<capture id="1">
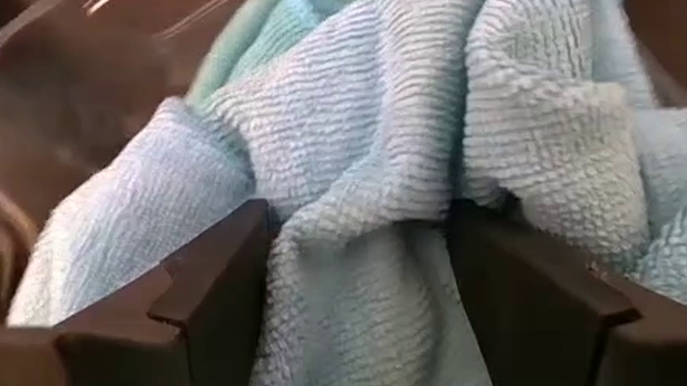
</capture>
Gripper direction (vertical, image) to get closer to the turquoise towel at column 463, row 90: up.
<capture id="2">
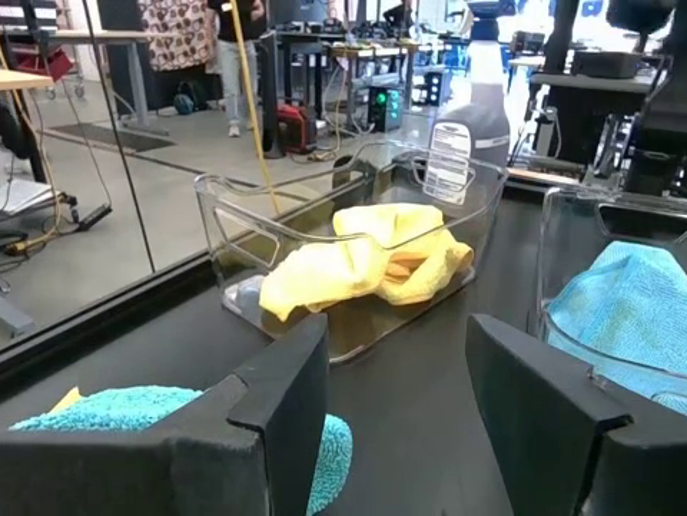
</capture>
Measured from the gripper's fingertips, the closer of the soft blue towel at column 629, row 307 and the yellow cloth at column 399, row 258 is the soft blue towel.
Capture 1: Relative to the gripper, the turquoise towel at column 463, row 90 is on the right.
